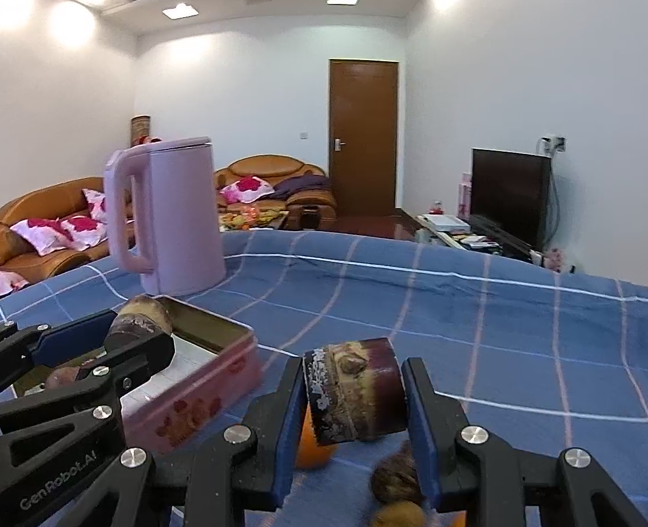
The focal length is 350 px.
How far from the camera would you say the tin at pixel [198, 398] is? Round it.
23cm
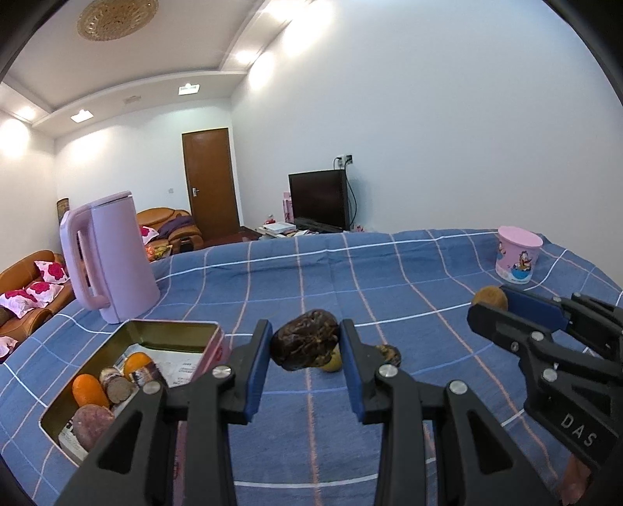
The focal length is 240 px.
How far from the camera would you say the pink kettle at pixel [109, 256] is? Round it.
29cm
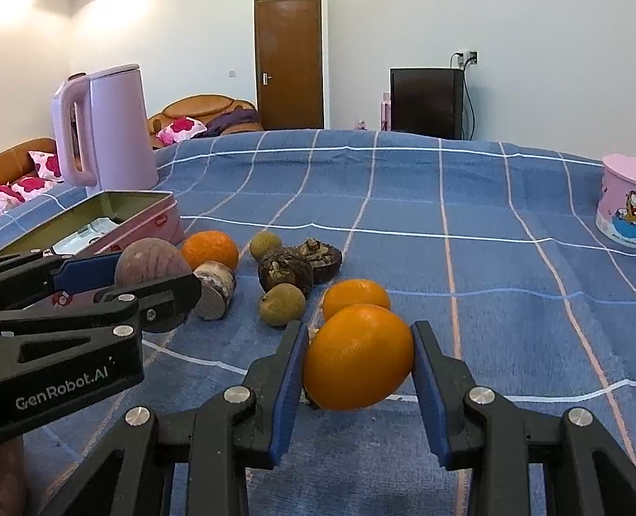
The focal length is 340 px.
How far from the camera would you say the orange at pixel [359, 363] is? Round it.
10cm
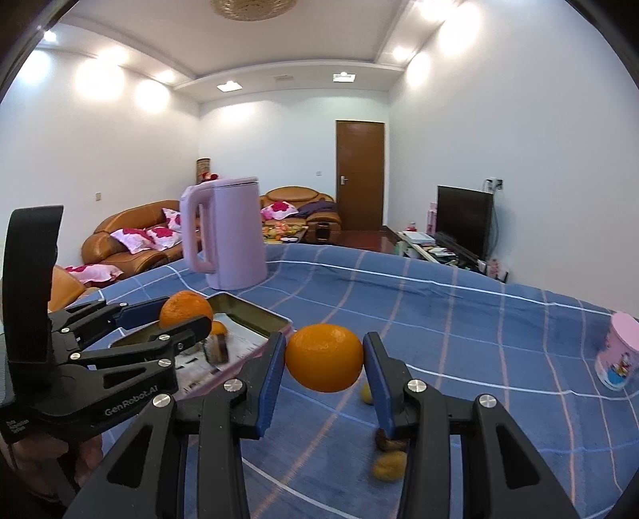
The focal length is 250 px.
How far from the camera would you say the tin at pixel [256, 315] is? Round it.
32cm
